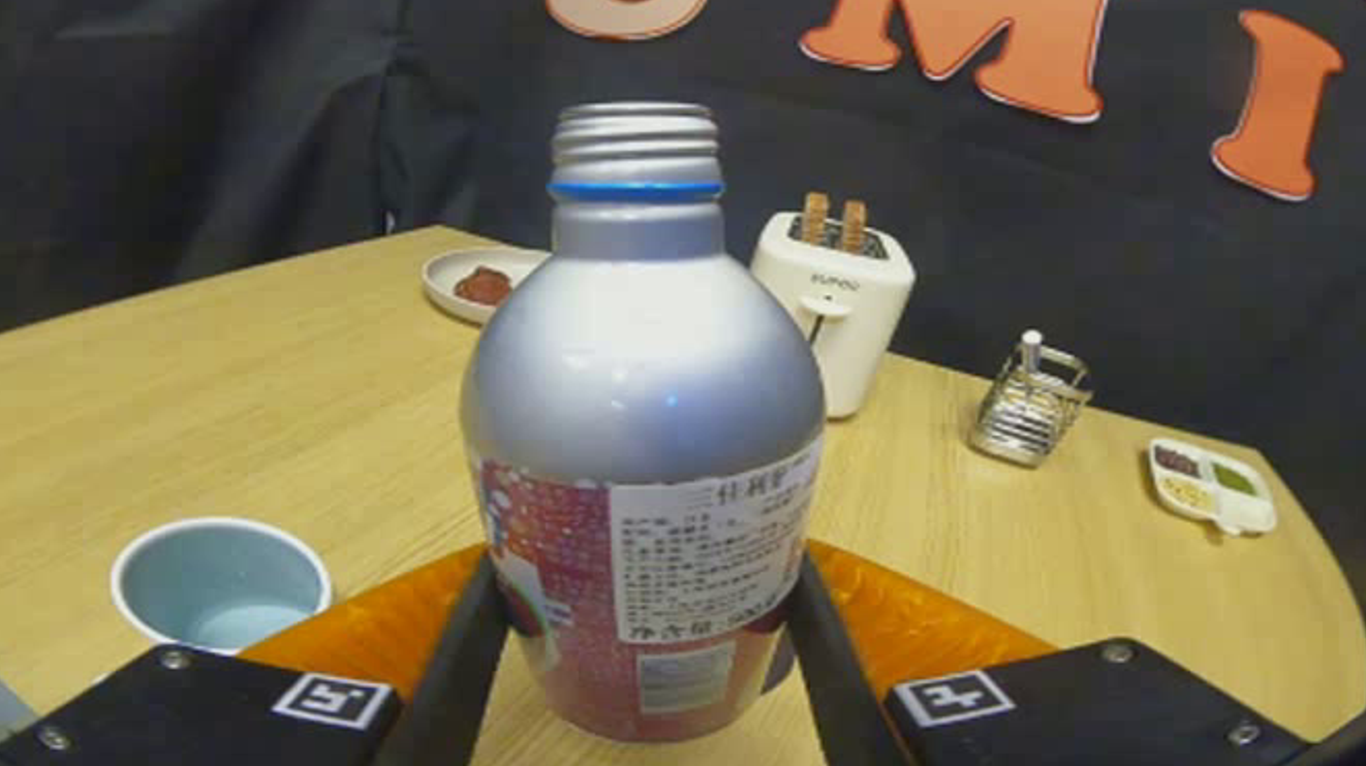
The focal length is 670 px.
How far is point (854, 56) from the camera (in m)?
0.759
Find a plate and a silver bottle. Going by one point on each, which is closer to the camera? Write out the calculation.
Plate: at (459, 263), depth ≈ 79.0 cm
Silver bottle: at (643, 380), depth ≈ 9.8 cm
Comparison: 9.8 < 79.0
Closer to the camera: silver bottle
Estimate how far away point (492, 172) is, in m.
1.076
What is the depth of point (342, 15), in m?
0.949
